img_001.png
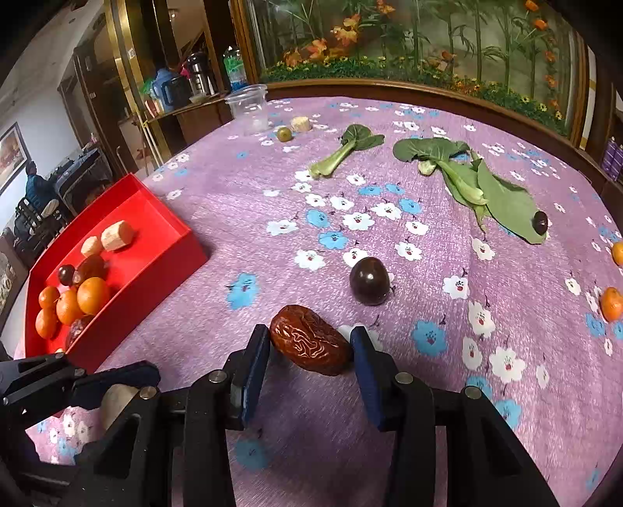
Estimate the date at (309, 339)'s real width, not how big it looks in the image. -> The date at (309, 339) has a width of 2.6 cm.
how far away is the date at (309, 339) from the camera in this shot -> The z-distance from the camera to the date at (309, 339) is 10.8 cm.
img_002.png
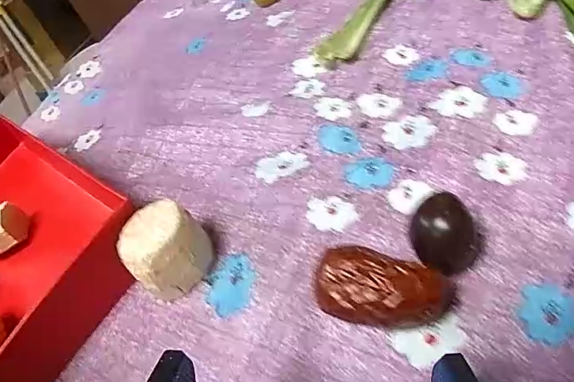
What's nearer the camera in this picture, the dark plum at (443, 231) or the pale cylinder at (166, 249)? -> Out of the dark plum at (443, 231) and the pale cylinder at (166, 249), closest to the camera is the dark plum.
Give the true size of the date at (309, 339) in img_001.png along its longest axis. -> The longest side of the date at (309, 339) in img_001.png is approximately 4.5 cm.
